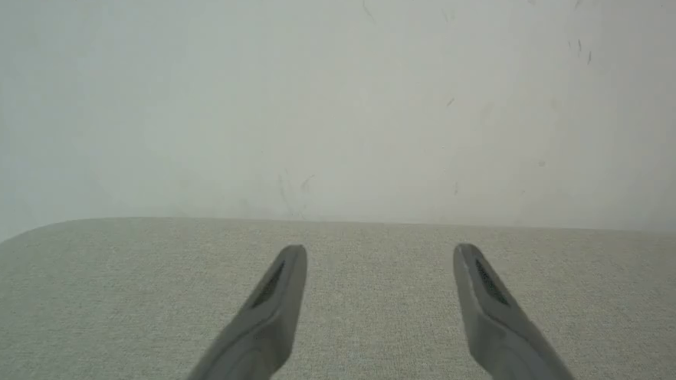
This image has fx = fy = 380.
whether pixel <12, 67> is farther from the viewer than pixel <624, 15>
yes
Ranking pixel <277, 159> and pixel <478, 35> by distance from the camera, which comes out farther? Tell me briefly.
That would be pixel <277, 159>.
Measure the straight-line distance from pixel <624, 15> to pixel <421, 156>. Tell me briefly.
Best guess: 32.2 cm.
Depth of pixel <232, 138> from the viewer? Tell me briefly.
About 57.0 cm from the camera.
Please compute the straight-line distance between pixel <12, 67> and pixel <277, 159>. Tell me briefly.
Close to 36.7 cm.
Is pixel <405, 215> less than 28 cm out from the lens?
no
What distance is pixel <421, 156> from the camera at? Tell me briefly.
It's roughly 55.2 cm from the lens.
